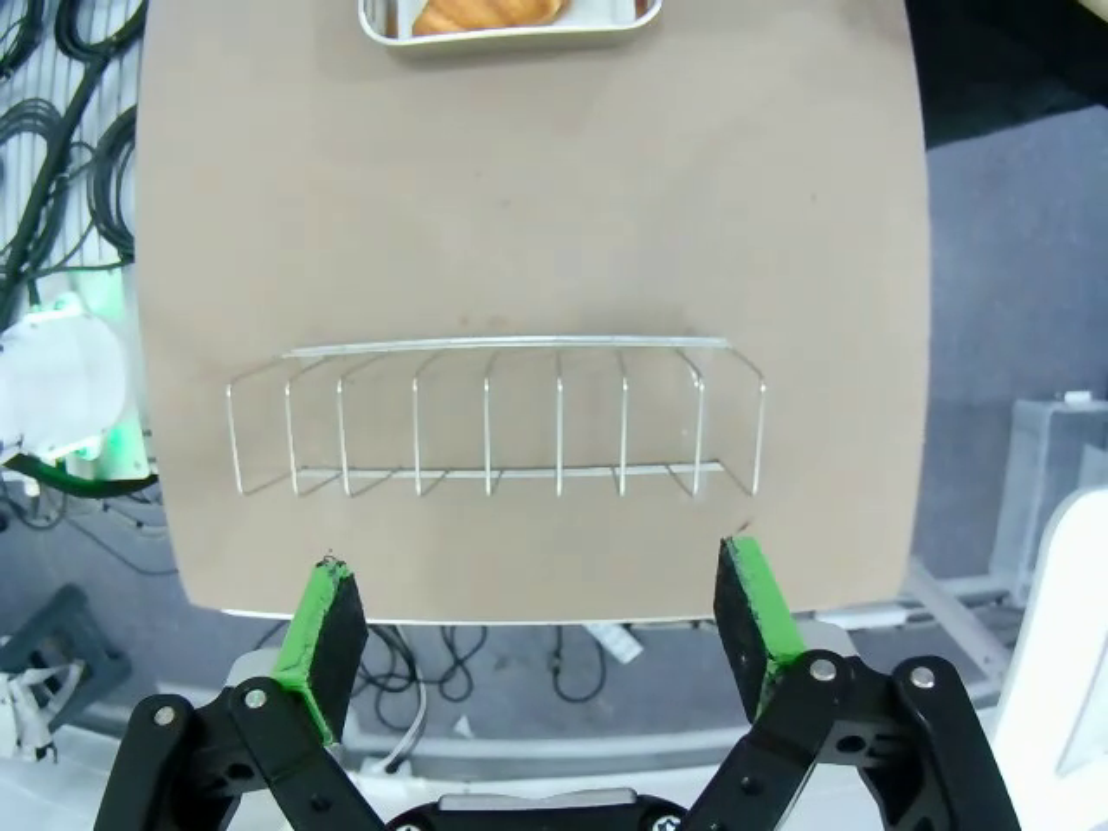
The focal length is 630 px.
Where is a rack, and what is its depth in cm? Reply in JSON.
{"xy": [591, 364], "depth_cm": 41.3}
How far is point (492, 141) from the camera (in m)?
0.382
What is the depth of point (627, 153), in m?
0.383
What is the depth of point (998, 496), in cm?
136.2
